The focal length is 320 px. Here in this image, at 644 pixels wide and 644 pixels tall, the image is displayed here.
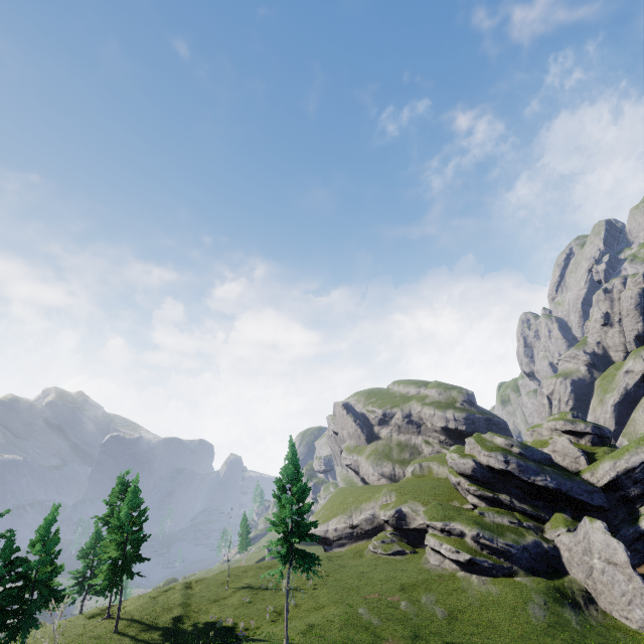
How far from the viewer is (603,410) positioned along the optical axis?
232 feet

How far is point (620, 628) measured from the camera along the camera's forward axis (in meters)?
31.0

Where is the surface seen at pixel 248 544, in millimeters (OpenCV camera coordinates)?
(-17801, 53645, 77500)

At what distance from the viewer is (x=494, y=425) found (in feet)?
231

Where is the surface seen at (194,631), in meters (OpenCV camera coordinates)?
(-11.96, 29.07, 30.25)

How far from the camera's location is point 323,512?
6138 centimetres

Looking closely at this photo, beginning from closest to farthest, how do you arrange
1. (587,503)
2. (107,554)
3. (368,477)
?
1. (107,554)
2. (587,503)
3. (368,477)

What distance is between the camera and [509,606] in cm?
3253

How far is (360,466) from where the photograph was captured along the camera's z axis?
246ft

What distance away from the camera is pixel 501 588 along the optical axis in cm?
3491

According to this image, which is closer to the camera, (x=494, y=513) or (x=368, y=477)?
(x=494, y=513)

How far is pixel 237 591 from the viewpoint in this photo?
37750 mm

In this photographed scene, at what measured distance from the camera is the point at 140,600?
37.6 meters

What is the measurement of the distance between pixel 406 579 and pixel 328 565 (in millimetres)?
10677

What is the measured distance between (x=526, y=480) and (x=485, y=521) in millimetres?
7810

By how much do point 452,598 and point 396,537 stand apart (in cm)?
1505

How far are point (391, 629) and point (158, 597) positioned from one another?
88.4 ft

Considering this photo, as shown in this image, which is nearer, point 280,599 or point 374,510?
point 280,599

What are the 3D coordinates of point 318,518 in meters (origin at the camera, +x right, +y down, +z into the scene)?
(-0.66, 36.96, 60.50)

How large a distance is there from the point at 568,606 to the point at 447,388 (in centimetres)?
4854

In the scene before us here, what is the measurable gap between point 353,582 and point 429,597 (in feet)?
28.0

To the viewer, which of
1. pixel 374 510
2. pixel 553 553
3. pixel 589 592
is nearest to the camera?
pixel 589 592

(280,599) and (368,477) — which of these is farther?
(368,477)
